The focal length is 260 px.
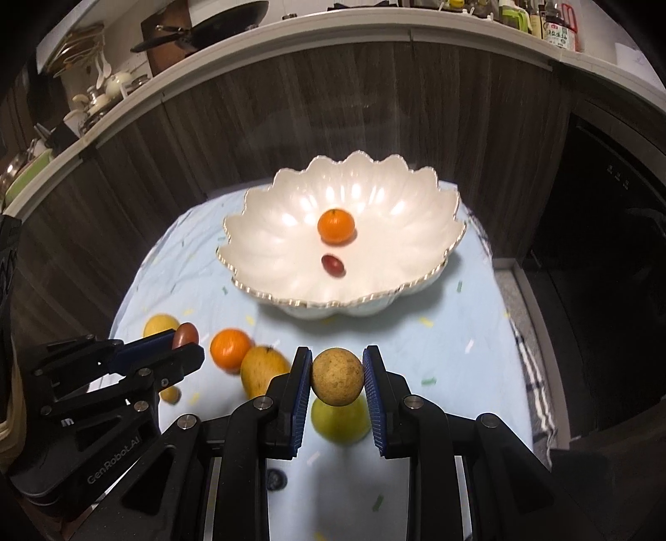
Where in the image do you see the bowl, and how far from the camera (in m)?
(267, 233), 0.340 m

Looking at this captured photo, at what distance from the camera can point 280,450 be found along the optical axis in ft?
0.199

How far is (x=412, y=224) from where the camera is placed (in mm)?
317

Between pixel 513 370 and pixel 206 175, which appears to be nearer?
pixel 513 370

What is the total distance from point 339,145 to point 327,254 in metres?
0.371

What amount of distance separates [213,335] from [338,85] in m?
0.515

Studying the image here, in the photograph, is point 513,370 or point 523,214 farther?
point 523,214

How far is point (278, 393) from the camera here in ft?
0.276

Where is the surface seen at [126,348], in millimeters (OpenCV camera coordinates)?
(-125, 37, 111)

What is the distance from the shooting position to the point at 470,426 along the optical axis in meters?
0.064

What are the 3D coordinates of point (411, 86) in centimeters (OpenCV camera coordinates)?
(15.4, -41.4, 39.7)

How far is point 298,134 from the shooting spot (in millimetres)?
508

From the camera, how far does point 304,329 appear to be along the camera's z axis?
0.857ft

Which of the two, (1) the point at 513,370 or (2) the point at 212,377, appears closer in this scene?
(1) the point at 513,370

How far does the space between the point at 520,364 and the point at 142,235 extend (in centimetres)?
111.1

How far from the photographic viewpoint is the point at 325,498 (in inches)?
5.97

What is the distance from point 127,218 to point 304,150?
0.707 metres

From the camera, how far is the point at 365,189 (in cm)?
36.1

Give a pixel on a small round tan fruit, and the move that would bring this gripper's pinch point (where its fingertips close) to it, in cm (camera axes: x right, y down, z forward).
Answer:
(337,377), offset (-0.1, 0.1, -2.7)

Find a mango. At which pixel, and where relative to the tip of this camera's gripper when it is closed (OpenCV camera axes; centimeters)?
(262,369), offset (-6.3, 3.4, 7.3)

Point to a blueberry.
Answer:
[276, 480]
